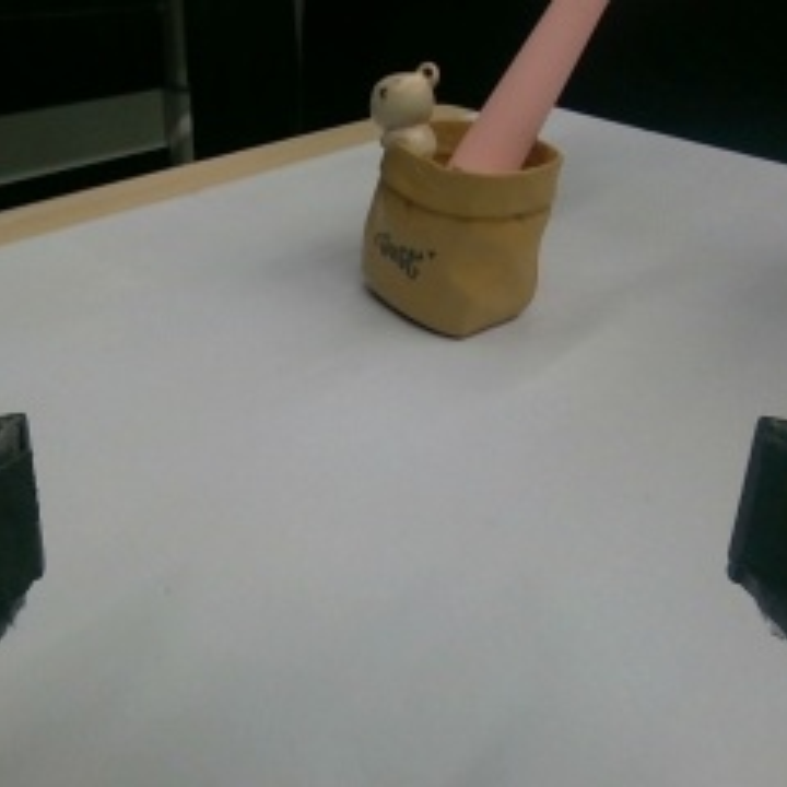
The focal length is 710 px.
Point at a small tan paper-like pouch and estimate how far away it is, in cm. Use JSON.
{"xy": [454, 221], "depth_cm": 29.3}
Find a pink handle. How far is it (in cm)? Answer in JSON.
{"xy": [503, 136], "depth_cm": 30.4}
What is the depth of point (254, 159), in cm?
59.0
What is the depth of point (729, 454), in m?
0.270
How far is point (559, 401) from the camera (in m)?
0.292
